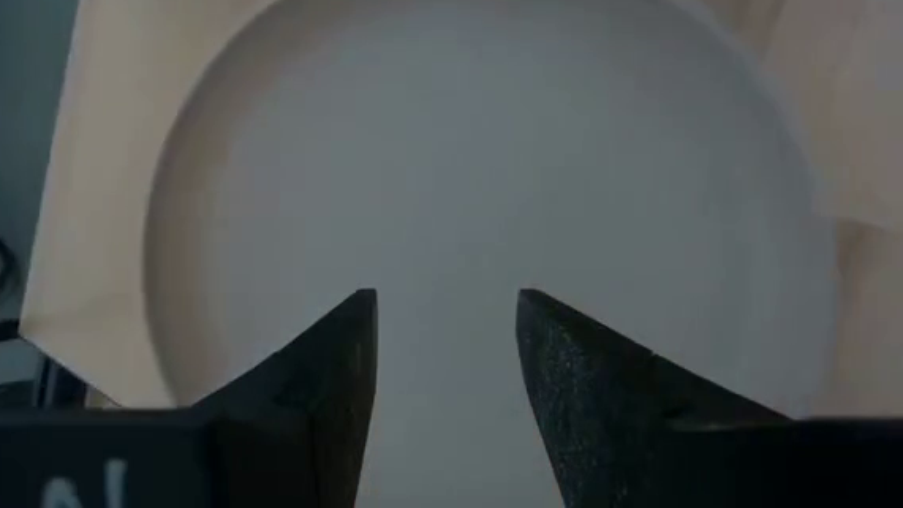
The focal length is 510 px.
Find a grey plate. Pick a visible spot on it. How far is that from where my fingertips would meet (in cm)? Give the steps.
Where the fingertips would meet: pixel (457, 317), depth: about 11.0 cm
Grey plate: pixel (486, 144), depth: about 19.3 cm
Forward = object depth - fingertip depth = 19.3 - 11.0 = 8.3 cm
Right of the fingertips: about 1.9 cm
Down from the fingertips: about -5.0 cm
Distance = sqrt(forward^2 + right^2 + down^2) = sqrt(8.3^2 + 1.9^2 + (-5.0)^2) = 9.9 cm
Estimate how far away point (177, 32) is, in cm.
19.7
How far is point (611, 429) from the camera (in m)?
0.069
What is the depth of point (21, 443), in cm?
3.4
